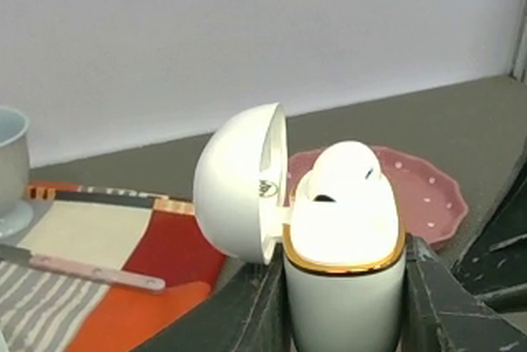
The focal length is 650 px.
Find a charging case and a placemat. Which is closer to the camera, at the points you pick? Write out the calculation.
Charging case: pixel (339, 230), depth ≈ 11.7 cm
Placemat: pixel (81, 321), depth ≈ 48.0 cm
Depths: 11.7 < 48.0
Answer: charging case
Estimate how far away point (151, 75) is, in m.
0.73
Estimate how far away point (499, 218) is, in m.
0.29
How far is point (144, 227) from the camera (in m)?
0.58
